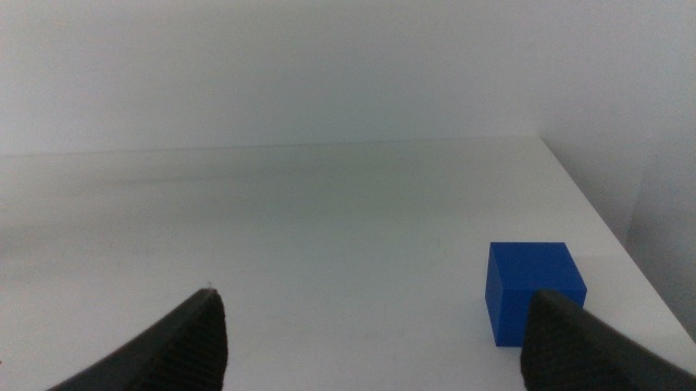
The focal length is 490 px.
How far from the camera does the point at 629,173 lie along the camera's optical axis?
680 millimetres

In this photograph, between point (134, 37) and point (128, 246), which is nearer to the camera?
point (128, 246)

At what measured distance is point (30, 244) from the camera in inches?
18.06

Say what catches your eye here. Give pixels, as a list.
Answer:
- deep blue cube (532, 290)

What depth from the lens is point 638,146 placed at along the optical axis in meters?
0.66

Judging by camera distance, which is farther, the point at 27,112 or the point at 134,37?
the point at 27,112

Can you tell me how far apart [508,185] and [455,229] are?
0.370 ft

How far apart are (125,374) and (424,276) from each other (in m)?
0.35

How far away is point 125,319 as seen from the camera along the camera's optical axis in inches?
14.71

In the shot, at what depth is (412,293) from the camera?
0.39 m

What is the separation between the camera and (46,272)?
42.4 cm

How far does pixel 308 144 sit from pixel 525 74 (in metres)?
0.29

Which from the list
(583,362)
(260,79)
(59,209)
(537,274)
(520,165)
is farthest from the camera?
(260,79)

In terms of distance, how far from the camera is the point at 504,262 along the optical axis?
33.4cm

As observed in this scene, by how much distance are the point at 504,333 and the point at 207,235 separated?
11.11 inches

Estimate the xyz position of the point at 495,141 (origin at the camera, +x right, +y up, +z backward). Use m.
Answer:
(0.191, 0.069, -0.642)

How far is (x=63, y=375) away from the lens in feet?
1.08

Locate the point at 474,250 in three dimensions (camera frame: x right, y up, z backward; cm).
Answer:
(11.3, -5.0, -44.1)
